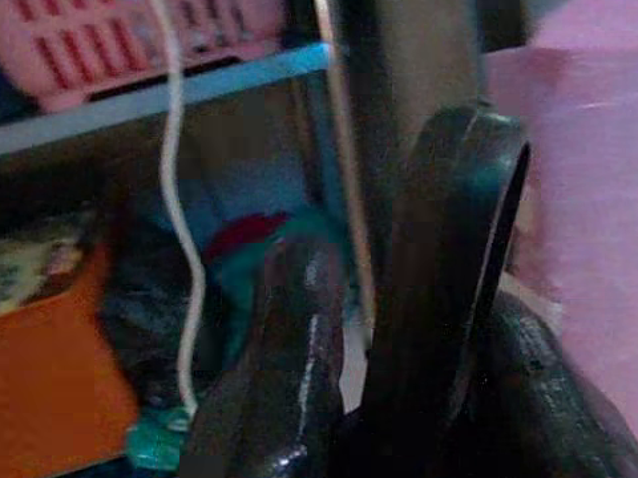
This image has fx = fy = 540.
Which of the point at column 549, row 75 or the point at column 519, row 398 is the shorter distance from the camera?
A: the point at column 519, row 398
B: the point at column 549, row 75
A
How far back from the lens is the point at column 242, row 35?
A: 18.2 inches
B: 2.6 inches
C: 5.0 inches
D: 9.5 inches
A
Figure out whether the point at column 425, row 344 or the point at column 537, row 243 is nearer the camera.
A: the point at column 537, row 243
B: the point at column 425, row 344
B
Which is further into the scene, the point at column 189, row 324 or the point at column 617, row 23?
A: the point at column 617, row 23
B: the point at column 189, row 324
B
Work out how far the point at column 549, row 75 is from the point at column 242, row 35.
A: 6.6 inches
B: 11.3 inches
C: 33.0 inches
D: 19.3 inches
B
